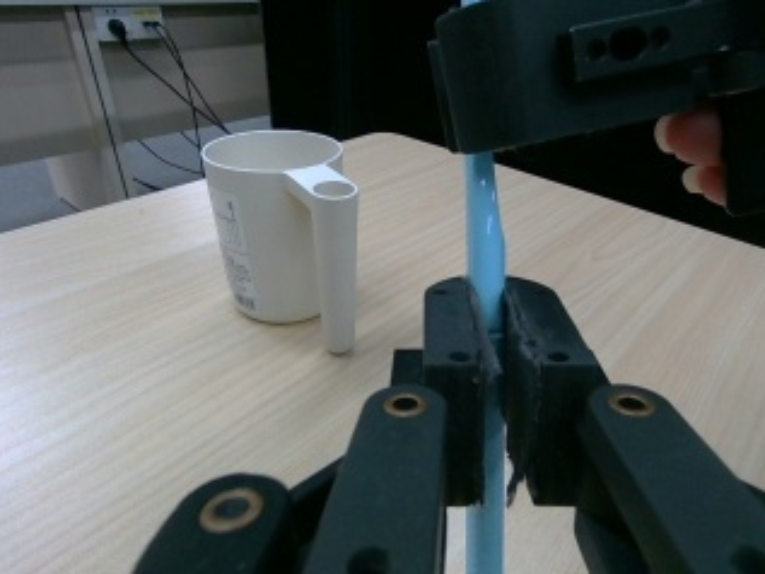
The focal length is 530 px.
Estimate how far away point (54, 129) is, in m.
1.325
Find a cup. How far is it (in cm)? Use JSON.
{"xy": [283, 194], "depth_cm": 26.5}
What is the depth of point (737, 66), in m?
0.091
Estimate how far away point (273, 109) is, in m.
1.389
